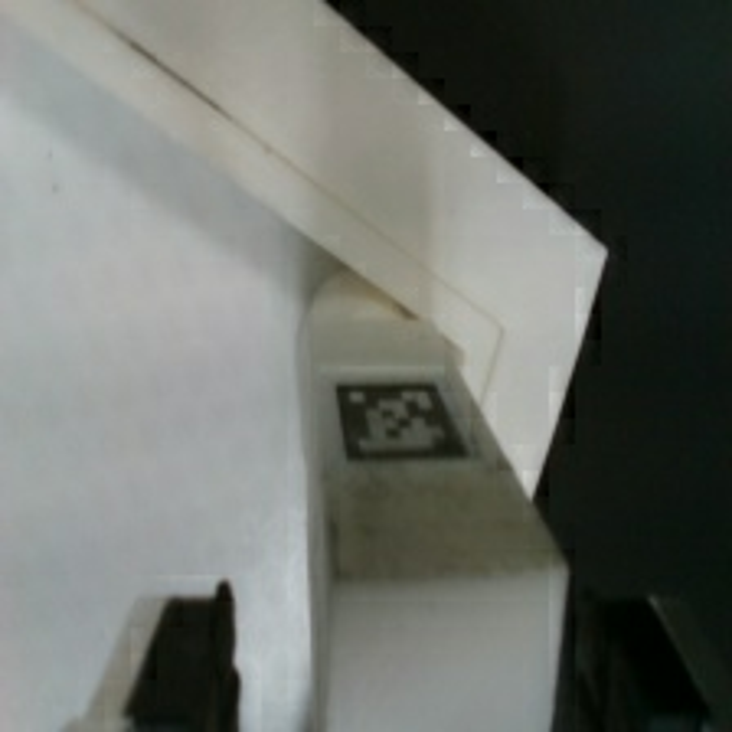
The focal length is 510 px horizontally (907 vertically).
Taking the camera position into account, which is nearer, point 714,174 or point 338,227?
point 338,227

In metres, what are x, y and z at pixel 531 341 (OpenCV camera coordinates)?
(0.040, -0.003, 0.130)

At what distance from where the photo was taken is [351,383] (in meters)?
0.09

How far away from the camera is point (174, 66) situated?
10.7 centimetres

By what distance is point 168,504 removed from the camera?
15.4cm

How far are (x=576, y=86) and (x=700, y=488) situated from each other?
9.6 cm

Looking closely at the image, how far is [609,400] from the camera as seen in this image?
0.17 m

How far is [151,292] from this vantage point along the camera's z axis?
142mm

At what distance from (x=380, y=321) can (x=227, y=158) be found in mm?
42

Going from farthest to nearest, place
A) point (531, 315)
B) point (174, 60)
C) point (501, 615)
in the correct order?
1. point (531, 315)
2. point (174, 60)
3. point (501, 615)

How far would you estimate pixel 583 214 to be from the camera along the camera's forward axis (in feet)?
0.52

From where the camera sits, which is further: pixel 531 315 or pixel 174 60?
pixel 531 315

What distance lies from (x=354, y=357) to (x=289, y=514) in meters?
0.07

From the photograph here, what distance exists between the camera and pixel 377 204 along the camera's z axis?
118 mm

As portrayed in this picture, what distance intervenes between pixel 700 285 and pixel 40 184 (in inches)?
7.68

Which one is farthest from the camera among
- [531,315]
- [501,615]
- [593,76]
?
[593,76]

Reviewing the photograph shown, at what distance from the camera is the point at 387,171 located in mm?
116

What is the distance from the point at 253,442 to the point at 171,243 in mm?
39

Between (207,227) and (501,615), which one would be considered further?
(207,227)

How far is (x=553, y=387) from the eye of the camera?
0.13 metres

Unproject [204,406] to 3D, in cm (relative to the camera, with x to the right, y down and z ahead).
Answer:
(-4.8, 0.8, 15.0)

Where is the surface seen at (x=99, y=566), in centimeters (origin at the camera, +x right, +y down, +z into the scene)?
(-8.1, 3.5, 15.4)

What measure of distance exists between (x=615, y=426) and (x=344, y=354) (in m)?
0.11
